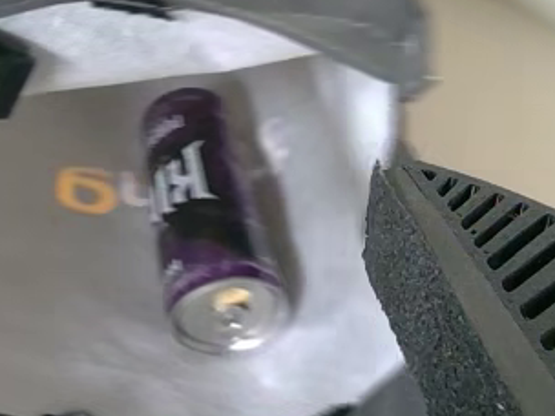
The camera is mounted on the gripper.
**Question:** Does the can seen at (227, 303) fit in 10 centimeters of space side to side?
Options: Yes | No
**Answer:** Yes

